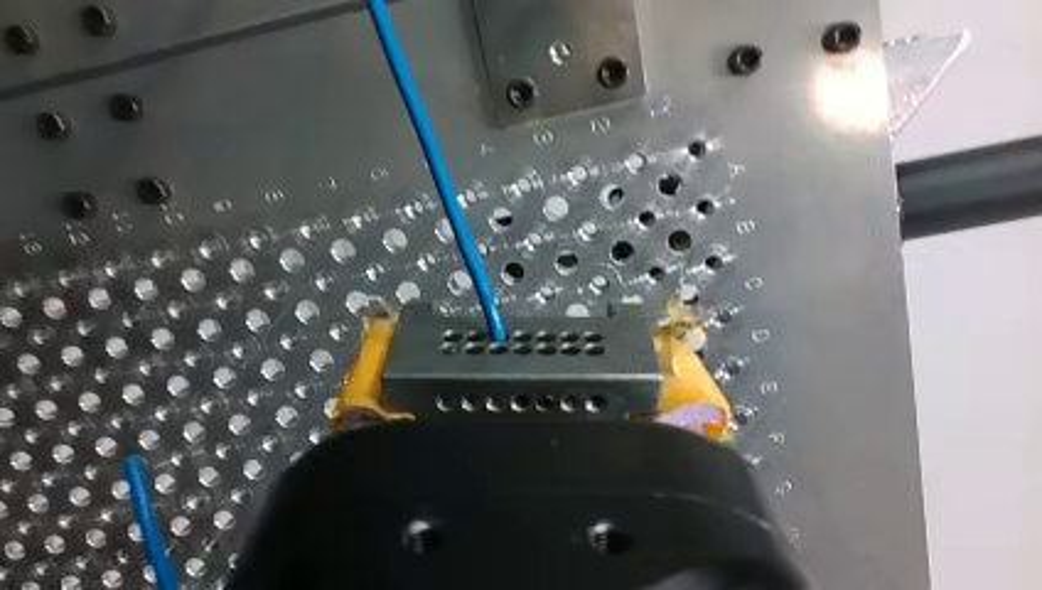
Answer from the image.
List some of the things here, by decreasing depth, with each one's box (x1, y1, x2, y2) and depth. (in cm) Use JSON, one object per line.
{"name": "black screw", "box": [61, 192, 98, 221], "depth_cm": 27.4}
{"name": "black screw", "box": [138, 177, 172, 204], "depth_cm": 27.2}
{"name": "black screw", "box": [37, 113, 71, 140], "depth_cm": 27.0}
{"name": "black tube", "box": [897, 138, 1042, 238], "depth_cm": 26.9}
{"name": "black screw", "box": [108, 93, 145, 123], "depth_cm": 26.5}
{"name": "clear plastic piece", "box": [885, 30, 971, 135], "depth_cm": 25.0}
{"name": "black screw", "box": [506, 79, 538, 111], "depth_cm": 24.7}
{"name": "small metal plate", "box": [474, 0, 644, 125], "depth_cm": 24.3}
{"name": "black screw", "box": [597, 57, 629, 91], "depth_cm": 24.1}
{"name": "black screw", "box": [727, 44, 762, 76], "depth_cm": 24.0}
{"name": "black screw", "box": [821, 22, 863, 54], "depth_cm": 23.6}
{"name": "small metal plate", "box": [383, 307, 661, 418], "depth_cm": 11.5}
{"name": "black screw", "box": [587, 521, 632, 556], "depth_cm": 7.4}

